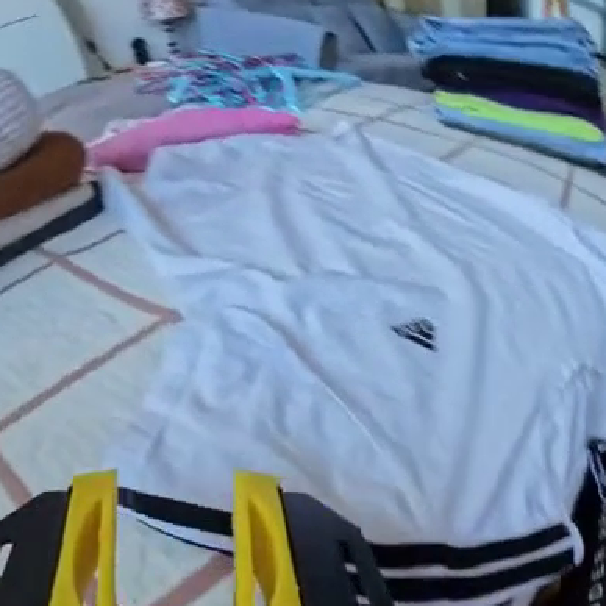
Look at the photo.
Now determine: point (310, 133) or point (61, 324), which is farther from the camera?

Seen from the camera, of point (310, 133) and point (61, 324) the further one is point (310, 133).

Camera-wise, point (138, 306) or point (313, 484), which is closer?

Of point (138, 306) and point (313, 484), the one in front from the camera's view is point (313, 484).

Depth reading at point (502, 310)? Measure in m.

Judging by eye, point (502, 310) is 0.430 metres from the camera.

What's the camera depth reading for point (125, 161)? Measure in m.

Looking through the camera, point (125, 161) is about 0.741 metres away.

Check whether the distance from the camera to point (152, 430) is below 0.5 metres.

Yes.

